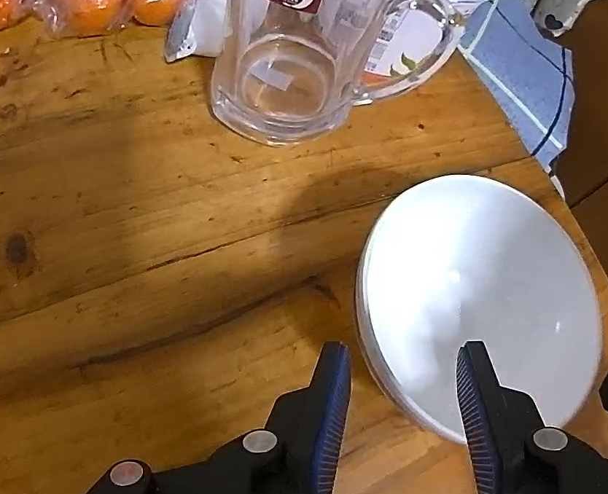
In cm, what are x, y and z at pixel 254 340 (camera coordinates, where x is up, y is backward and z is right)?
(-4.1, -19.5, -2.3)

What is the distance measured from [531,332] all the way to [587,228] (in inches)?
35.70

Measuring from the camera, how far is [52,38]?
23.7cm

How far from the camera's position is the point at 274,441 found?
0.081 meters

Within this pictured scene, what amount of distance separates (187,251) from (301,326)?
63 millimetres

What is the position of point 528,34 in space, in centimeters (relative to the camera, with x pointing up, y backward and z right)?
(36.2, -62.0, 36.1)

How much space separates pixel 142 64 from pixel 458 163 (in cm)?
20.5

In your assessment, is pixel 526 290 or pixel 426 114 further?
pixel 426 114

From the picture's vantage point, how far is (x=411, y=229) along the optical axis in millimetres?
167

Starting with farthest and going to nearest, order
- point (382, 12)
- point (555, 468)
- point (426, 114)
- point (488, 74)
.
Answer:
point (488, 74), point (426, 114), point (382, 12), point (555, 468)

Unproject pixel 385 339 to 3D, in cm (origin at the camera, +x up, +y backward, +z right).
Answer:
(-3.1, -14.5, 2.6)

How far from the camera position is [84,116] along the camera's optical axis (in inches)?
8.68

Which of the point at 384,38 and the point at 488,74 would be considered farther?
the point at 488,74

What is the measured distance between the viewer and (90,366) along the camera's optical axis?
0.570ft

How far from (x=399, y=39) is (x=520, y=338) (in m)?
0.184

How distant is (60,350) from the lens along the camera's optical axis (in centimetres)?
17.3

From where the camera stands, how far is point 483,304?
175 millimetres

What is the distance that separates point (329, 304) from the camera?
0.209 m

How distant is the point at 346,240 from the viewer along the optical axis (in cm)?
22.5

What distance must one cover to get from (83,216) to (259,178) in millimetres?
92

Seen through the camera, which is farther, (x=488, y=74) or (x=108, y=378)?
(x=488, y=74)

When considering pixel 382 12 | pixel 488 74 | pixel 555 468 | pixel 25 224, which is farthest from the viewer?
pixel 488 74

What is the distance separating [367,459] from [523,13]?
0.762 m
